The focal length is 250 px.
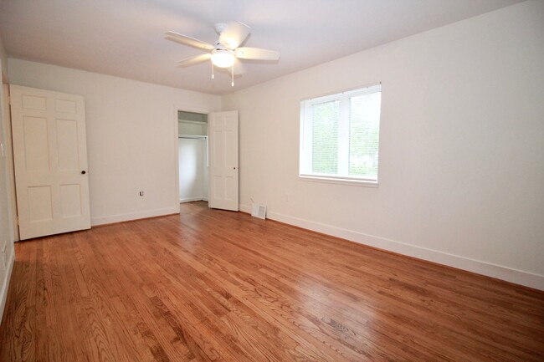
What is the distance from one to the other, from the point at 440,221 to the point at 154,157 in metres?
4.82

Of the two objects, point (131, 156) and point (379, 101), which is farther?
point (131, 156)

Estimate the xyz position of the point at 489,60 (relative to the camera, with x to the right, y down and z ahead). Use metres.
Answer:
(2.13, -1.18, 2.43)

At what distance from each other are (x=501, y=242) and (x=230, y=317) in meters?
2.67

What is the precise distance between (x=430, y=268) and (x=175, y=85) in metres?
5.14

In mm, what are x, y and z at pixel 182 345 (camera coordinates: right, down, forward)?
(-577, 1067, 1606)

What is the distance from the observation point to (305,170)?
426 cm

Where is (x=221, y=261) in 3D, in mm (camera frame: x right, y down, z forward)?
(-591, 937, 2896)

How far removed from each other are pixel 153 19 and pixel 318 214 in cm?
326

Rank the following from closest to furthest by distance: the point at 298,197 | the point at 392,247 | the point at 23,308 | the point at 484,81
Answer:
1. the point at 23,308
2. the point at 484,81
3. the point at 392,247
4. the point at 298,197

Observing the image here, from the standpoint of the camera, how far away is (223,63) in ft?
8.53

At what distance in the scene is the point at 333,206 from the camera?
12.3ft

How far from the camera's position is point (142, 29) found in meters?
2.73

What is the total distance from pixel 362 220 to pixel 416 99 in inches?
64.9

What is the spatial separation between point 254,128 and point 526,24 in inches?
152

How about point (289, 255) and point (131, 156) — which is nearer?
point (289, 255)

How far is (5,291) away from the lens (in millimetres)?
2064

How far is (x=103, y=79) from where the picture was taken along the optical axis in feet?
14.0

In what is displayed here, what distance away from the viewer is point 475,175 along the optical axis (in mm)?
2547

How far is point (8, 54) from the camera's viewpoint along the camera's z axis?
11.2 feet

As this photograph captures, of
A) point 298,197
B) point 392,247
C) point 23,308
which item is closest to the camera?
point 23,308

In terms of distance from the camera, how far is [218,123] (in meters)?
5.53

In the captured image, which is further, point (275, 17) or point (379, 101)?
point (379, 101)
